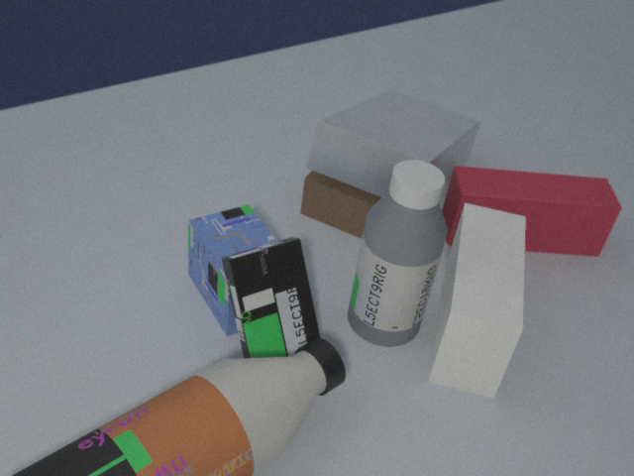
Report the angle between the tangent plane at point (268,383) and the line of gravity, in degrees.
roughly 61 degrees
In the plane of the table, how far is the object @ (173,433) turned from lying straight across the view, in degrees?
roughly 41 degrees
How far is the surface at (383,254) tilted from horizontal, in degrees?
roughly 90 degrees
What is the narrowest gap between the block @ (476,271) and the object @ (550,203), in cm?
roughly 2.7 cm
